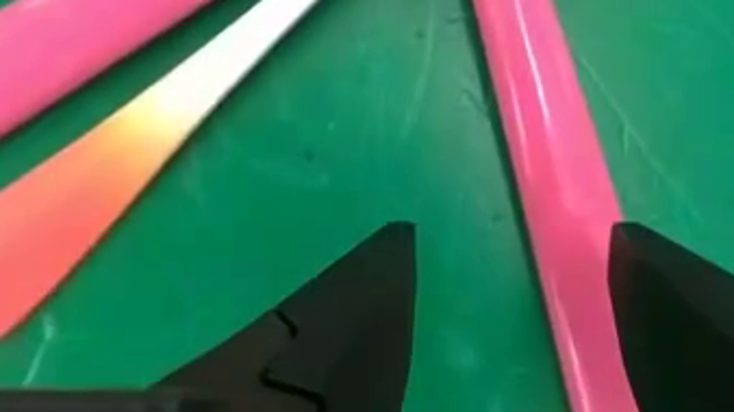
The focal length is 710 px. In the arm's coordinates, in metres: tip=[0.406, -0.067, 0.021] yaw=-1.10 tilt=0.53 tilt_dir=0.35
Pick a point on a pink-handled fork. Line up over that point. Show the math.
Pink-handled fork: at (552, 174)
Spot straight below the gripper: (499, 251)
Error right in the picture ~ 0.009 m
Error up in the picture ~ 0.013 m
Picture right, in the arm's axes = (cos(yaw), sin(yaw)) = (cos(-1.10), sin(-1.10)) = (0.454, -0.891)
Picture up, in the arm's axes = (-sin(yaw), cos(yaw)) = (0.891, 0.454)
Move = error right * picture right + error up * picture up = 0.009 * (0.454, -0.891) + 0.013 * (0.891, 0.454) = (0.016, -0.002) m
New position = tip + move = (0.406, -0.067) + (0.016, -0.002) = (0.422, -0.069) m
Distance to move = sqrt(0.016**2 + (-0.002)**2) = 0.016 m
Lined up before the move (within 0.02 m)? 0.016 < 0.02, so yes
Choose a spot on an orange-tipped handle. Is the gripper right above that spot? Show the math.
Orange-tipped handle: at (48, 250)
Spot straight below the gripper: (499, 251)
Error right in the picture ~ -0.080 m
Error up in the picture ~ 0.000 m
Picture right, in the arm's axes = (cos(yaw), sin(yaw)) = (cos(-1.10), sin(-1.10)) = (0.454, -0.891)
Picture up, in the arm's axes = (-sin(yaw), cos(yaw)) = (0.891, 0.454)
Move = error right * picture right + error up * picture up = -0.080 * (0.454, -0.891) + 0.000 * (0.891, 0.454) = (-0.036, 0.071) m
New position = tip + move = (0.406, -0.067) + (-0.036, 0.071) = (0.370, 0.004) m
Distance to move = sqrt((-0.036)**2 + 0.071**2) = 0.080 m
Lined up (within 0.02 m)? 0.080 >= 0.02, so no
